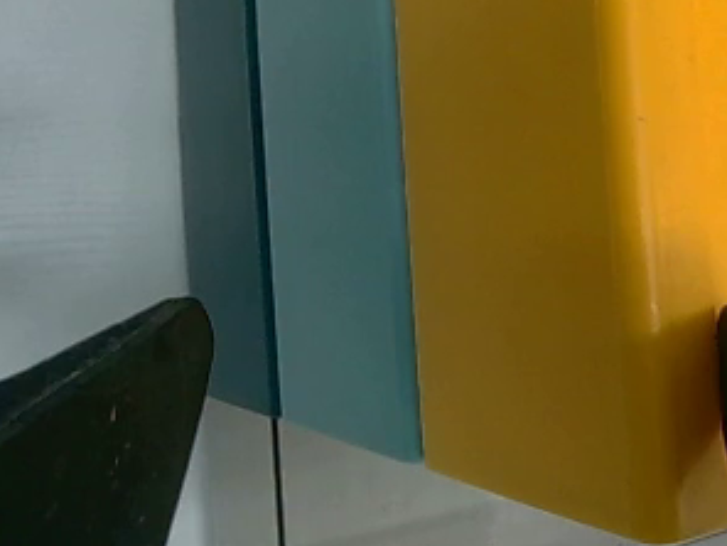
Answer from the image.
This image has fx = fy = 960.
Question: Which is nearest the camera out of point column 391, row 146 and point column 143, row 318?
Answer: point column 143, row 318

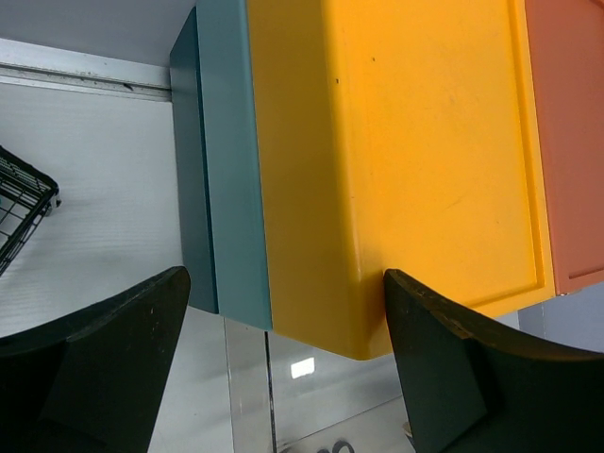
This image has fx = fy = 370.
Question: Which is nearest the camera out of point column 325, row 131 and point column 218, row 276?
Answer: point column 325, row 131

